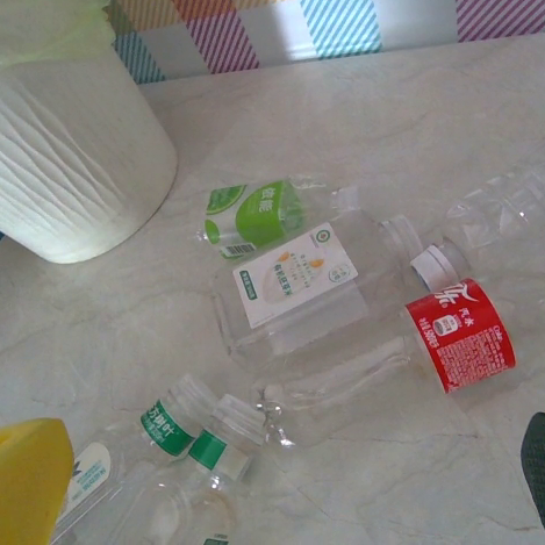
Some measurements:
Viewing this image upside down (turned, not mirrored), which side of the white-label bottle at [293, 277] is the red-label bottle at [458, 336] on, left or right?

left

Reading the objects left to right like words in a sentence, does the green-label bottle at [255, 210] come before or after the red-label bottle at [458, 336]?

before

After mirroring the image top-to-bottom, which would appear higher, the green-label bottle at [255, 210] or the red-label bottle at [458, 336]?

the red-label bottle

If you set aside whichever of the green-label bottle at [255, 210] and the red-label bottle at [458, 336] is farther from the camera, is the red-label bottle at [458, 336] what remains?

yes

Turn the image a quarter turn anticlockwise: which of the green-label bottle at [255, 210] or the red-label bottle at [458, 336] is then nearer the right-hand edge?

the red-label bottle

